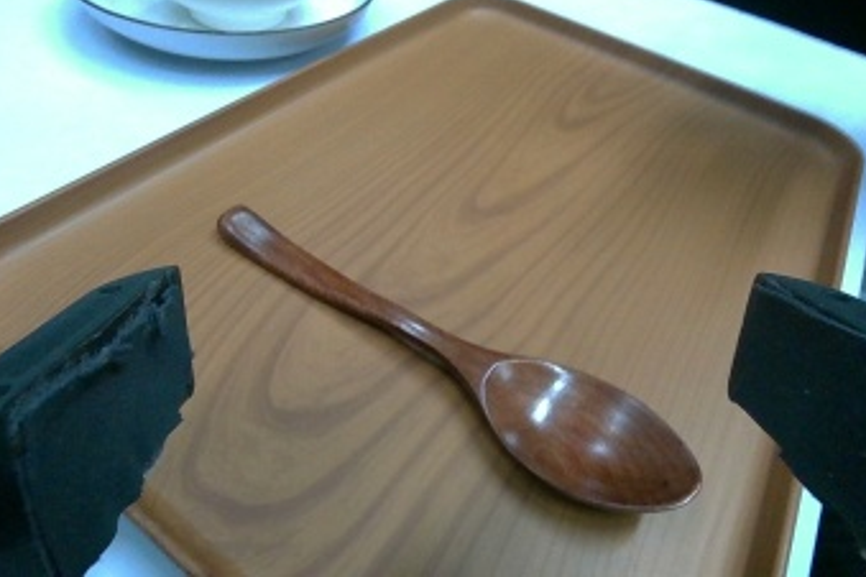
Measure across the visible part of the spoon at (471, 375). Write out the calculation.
Actual size ≈ 17.7 cm
Opposite edges: (222, 236), (691, 497)
Size in pixels = √((691 - 222)² + (497 - 236)²) = 537 px
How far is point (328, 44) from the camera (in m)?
0.34
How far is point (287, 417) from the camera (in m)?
0.17
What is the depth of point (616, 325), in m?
0.21
